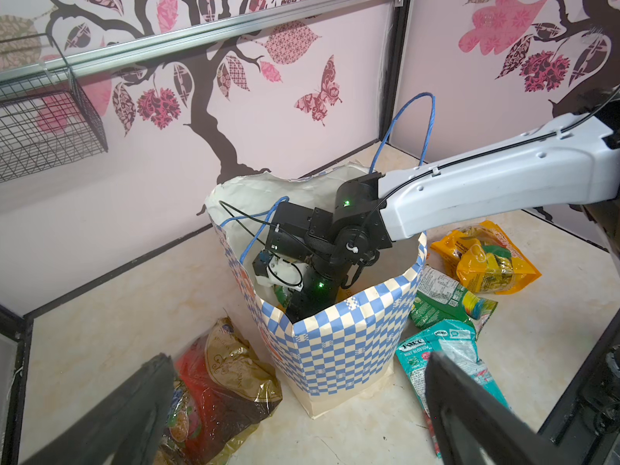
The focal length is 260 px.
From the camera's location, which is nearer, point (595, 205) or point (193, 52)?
point (595, 205)

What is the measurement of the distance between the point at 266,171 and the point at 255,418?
0.607 meters

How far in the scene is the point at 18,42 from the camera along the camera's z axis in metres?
0.368

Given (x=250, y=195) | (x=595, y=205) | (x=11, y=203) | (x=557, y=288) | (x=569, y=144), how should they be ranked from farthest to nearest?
1. (x=557, y=288)
2. (x=11, y=203)
3. (x=250, y=195)
4. (x=595, y=205)
5. (x=569, y=144)

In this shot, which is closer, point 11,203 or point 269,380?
point 269,380

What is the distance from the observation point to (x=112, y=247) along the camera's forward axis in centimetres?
62.5

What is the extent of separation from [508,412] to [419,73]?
37.59 inches

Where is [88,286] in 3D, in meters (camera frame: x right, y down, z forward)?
(-0.552, 0.124, 0.616)

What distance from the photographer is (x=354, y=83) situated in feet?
2.783

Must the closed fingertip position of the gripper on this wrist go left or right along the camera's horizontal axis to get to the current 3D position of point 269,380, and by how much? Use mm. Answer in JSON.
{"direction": "left", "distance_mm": 58}

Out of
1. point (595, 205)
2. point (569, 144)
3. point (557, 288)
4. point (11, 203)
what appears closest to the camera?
point (569, 144)

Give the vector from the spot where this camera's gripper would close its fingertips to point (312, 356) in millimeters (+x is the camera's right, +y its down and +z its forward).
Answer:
(8, 74, 180)

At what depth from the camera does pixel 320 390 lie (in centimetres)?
34.2

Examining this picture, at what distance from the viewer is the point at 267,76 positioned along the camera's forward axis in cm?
65.5

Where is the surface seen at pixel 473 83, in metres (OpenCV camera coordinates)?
(0.442, -0.382, 0.724)

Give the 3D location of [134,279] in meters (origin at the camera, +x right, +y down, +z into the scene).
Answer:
(-0.433, 0.106, 0.616)

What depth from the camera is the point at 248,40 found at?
22.85 inches

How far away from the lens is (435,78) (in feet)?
2.609

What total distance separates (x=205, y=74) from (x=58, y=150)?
0.324 metres

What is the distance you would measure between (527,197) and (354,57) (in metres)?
0.727

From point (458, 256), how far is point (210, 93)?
2.100ft

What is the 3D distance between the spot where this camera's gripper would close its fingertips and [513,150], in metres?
0.272

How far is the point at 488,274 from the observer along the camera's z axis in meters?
0.509

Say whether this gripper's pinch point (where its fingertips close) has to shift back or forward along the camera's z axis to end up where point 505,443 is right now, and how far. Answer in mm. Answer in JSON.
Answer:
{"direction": "back", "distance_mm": 31}

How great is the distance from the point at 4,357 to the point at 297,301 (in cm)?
65.1

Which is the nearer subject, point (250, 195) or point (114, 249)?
point (250, 195)

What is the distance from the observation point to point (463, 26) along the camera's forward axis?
682mm
